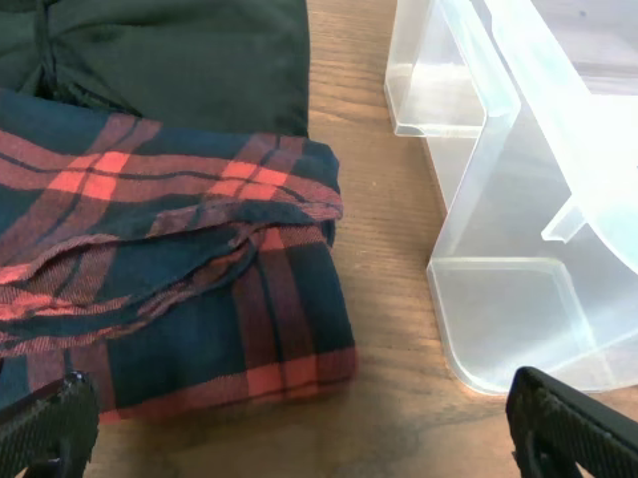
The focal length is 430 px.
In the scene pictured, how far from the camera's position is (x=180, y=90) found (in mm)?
244

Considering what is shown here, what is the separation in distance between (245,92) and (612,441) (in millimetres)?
240

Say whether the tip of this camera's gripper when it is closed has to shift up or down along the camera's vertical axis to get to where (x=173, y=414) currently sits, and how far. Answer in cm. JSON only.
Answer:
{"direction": "down", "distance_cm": 3.6}

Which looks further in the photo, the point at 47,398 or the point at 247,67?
the point at 247,67

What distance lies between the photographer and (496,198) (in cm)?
17.4

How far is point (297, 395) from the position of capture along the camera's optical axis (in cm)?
18.5

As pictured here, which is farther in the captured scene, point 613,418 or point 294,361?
point 294,361

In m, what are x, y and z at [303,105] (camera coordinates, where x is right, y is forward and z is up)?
(-0.010, 0.277, 0.086)

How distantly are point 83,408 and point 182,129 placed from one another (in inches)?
6.44

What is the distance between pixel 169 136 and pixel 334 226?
0.098m

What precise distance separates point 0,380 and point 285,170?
14.7 centimetres

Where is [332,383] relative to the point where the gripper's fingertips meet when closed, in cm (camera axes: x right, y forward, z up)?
(1.2, 9.3, -2.9)

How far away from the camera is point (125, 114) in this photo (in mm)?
227

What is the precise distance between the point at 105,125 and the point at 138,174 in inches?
1.63

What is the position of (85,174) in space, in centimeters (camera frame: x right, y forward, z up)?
(-11.2, 20.1, 3.1)

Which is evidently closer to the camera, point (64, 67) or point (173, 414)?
point (173, 414)

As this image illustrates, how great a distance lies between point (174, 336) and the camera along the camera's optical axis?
0.172 m

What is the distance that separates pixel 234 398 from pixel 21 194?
135 millimetres

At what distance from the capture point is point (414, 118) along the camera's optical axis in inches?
11.11

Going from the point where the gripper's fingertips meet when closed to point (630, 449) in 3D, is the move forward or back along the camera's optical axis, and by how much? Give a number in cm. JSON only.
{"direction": "back", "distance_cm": 3.0}

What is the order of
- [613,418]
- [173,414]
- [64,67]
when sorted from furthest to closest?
1. [64,67]
2. [173,414]
3. [613,418]

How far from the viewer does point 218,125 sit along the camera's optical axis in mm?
243

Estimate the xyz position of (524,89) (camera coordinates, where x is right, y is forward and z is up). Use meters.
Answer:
(0.059, 0.126, 0.043)

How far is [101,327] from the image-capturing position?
164mm

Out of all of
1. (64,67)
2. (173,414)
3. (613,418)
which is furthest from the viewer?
(64,67)

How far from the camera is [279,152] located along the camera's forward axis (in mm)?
224

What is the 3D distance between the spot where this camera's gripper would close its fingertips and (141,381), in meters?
0.096
